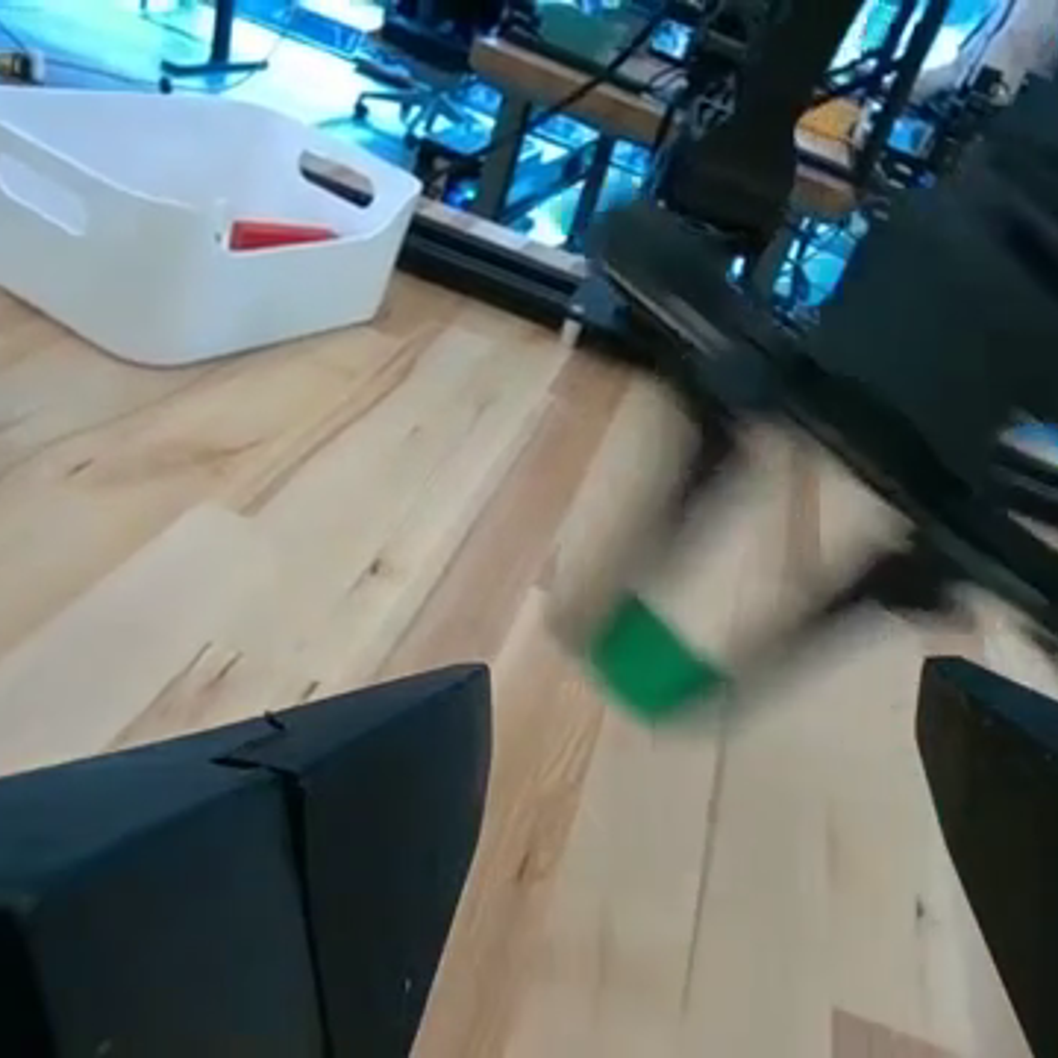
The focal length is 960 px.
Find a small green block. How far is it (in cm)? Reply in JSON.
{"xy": [656, 674], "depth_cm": 24.6}
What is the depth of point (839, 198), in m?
1.85
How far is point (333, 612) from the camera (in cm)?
34.4
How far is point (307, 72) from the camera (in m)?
3.98
